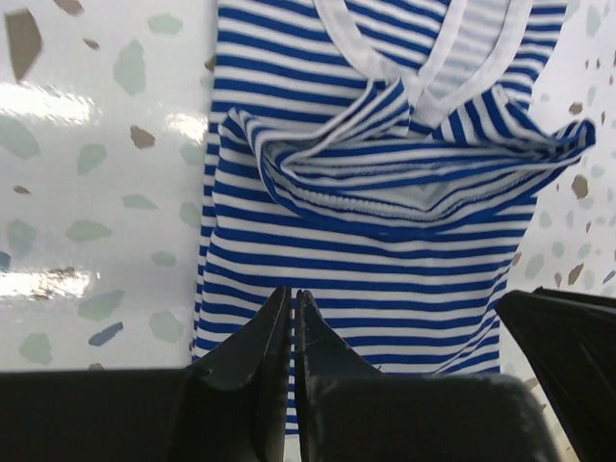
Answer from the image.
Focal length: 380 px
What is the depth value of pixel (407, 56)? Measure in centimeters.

around 20.3 cm

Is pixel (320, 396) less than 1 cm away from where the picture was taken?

no

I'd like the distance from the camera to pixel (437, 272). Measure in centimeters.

around 22.1 cm

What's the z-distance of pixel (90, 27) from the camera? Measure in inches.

around 6.0 in

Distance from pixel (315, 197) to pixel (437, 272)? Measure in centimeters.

around 9.2 cm

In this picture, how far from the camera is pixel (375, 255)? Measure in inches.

around 8.0 in

